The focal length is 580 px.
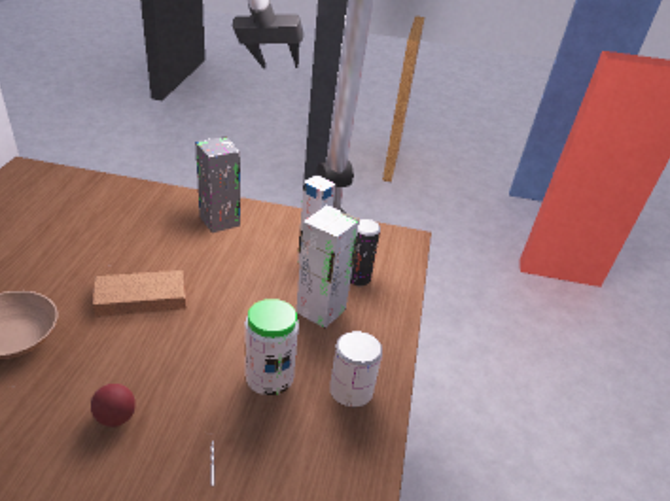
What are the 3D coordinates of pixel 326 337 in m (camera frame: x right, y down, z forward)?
(-0.016, 0.165, 1.083)

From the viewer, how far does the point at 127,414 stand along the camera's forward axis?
33.42 inches

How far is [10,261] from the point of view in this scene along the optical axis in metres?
1.164

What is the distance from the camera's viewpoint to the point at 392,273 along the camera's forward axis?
1.265 m

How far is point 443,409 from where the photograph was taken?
6.405ft

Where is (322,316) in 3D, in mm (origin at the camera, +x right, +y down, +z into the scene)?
(-24, 127, 1090)

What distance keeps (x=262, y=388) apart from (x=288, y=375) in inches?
1.94

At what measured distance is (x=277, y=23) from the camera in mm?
1376

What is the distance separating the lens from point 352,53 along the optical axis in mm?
1128

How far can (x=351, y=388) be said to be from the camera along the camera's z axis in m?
0.924

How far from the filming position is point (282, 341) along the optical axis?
88.1 centimetres

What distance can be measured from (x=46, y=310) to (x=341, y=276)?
0.541m

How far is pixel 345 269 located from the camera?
106.6 centimetres

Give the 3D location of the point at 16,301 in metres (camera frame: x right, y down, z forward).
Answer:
(-0.586, 0.094, 1.035)
